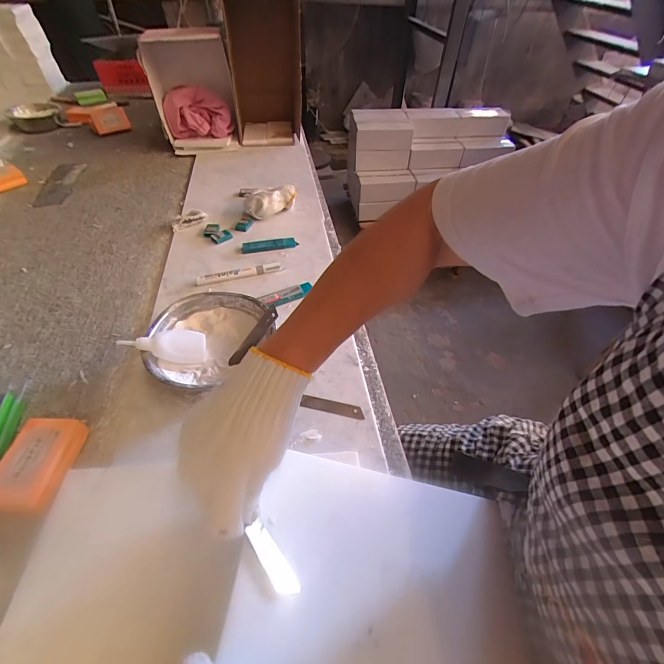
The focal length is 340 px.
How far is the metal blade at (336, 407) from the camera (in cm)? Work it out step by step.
Edge pixels: (301, 400), (363, 414)
True size ≈ 8.1 cm
Size in pixels = √((363 - 301)² + (414 - 400)²) = 64 px
Distance = focal length · true size / size in pixels = 340 · 8.1 / 64 = 43.0 cm
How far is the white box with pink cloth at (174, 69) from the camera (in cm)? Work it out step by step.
Edge pixels: (169, 28), (195, 154)
True size ≈ 33.9 cm
Size in pixels = √((195 - 169)² + (154 - 28)²) = 129 px
Distance = focal length · true size / size in pixels = 340 · 33.9 / 129 = 89.3 cm
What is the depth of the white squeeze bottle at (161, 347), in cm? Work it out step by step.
Edge pixels: (115, 343), (206, 349)
True size ≈ 11.4 cm
Size in pixels = √((206 - 115)² + (349 - 343)²) = 91 px
Distance = focal length · true size / size in pixels = 340 · 11.4 / 91 = 42.6 cm
